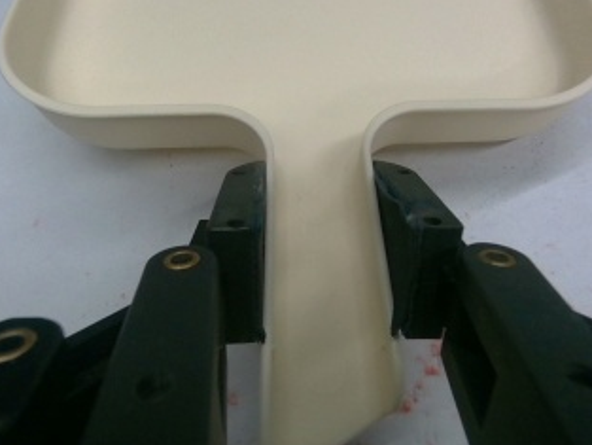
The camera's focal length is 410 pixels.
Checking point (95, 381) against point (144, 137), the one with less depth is point (95, 381).
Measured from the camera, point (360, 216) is 4.2 inches away.
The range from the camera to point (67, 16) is 5.2 inches.
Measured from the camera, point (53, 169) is 5.3 inches away.
